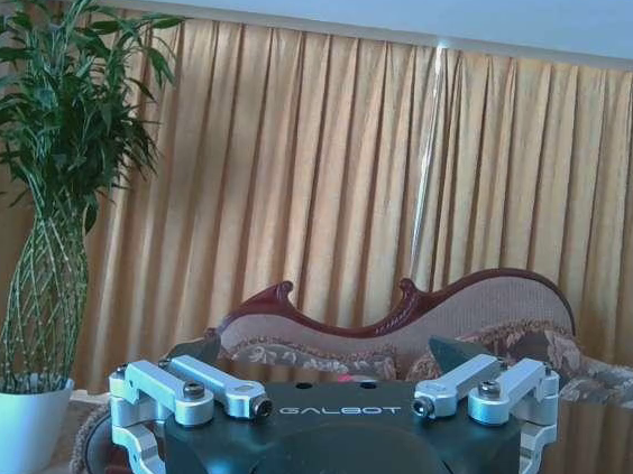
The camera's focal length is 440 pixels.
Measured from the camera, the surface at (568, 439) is 0.7 m away.
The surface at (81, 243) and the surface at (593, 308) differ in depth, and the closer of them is the surface at (81, 243).
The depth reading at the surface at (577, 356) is 1.8 m.
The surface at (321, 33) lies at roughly 2.6 m from the camera.
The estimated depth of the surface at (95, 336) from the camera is 2.5 m.
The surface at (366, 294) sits 2.6 m from the camera.
